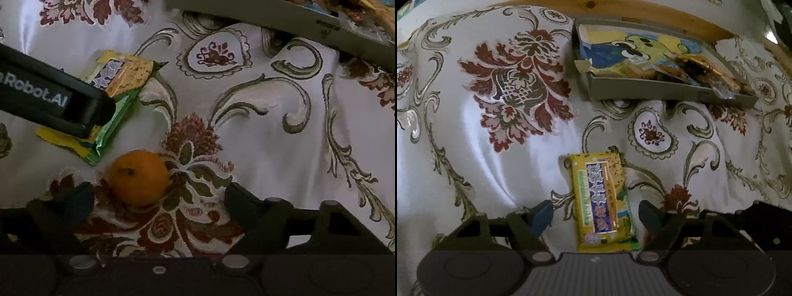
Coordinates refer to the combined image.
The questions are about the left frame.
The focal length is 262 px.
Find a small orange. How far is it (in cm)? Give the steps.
Position in the image: (139, 177)
Edge pixels: (114, 194), (165, 163)
Size in the image = √((165 − 114)² + (194 − 163)²) = 60 px
Physical size ≈ 3.7 cm
Distance = focal length × physical size ÷ size in the image = 262 × 3.7 ÷ 60 = 16.2 cm
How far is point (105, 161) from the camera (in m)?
0.180
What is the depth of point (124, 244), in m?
0.139
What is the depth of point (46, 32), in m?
0.232
